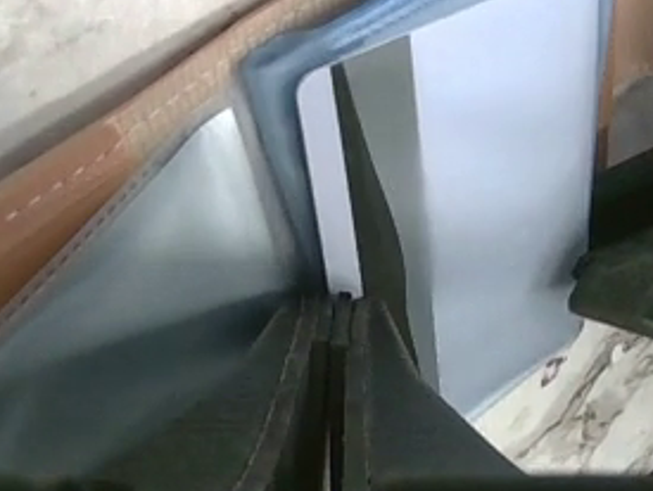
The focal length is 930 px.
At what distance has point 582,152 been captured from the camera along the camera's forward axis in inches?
6.60

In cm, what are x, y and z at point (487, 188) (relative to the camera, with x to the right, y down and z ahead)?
(2.7, -1.0, 15.5)

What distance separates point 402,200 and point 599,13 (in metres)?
0.048

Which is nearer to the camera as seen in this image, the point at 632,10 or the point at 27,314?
the point at 27,314

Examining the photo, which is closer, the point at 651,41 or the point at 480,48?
the point at 480,48

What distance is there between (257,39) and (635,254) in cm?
8.2

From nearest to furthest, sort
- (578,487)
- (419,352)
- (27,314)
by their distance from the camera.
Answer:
(578,487), (27,314), (419,352)

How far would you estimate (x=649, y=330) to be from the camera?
17.2cm

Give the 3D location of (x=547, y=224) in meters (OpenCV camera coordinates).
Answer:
(0.041, -0.004, 0.171)

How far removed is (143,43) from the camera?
0.115 m

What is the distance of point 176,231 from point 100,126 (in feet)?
0.061

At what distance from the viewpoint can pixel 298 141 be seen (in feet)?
0.418

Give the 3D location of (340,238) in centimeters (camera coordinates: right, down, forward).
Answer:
(0.2, -0.1, 13.9)

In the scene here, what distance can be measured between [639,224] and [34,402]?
0.407ft

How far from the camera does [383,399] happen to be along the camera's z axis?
0.098 meters

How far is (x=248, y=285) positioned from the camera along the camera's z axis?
13.7 cm

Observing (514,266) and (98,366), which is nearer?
(98,366)

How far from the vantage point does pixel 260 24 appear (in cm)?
12.2

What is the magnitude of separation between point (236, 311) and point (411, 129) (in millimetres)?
37

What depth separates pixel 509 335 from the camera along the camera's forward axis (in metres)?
0.180

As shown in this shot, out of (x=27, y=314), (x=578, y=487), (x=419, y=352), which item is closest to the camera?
(x=578, y=487)

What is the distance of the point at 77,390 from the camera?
0.123m

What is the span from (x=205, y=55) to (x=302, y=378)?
4.3 cm
